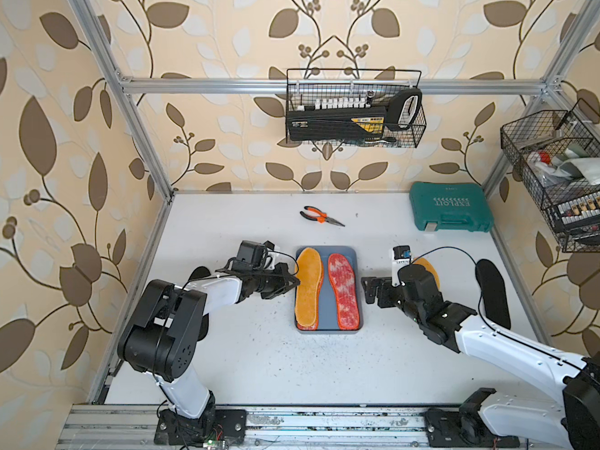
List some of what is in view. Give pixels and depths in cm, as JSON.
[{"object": "green tool case", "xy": [435, 205], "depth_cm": 113.4}, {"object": "white paper bag", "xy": [592, 171], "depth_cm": 65.2}, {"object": "black yellow tool box", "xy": [304, 123], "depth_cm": 84.0}, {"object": "orange handled pliers", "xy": [321, 217], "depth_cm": 114.4}, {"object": "aluminium base rail", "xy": [79, 427], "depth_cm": 77.1}]
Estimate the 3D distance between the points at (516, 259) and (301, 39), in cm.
95.1
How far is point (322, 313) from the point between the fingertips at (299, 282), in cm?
11.2
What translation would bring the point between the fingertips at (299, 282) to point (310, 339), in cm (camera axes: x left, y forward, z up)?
-3.1, -5.2, -14.2
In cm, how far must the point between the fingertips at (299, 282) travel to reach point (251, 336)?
19.3
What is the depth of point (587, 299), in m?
0.840
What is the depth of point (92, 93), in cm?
85.8
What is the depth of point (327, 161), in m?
1.159
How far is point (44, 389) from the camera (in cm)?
71.2
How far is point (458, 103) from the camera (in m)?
0.985
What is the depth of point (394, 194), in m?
1.239
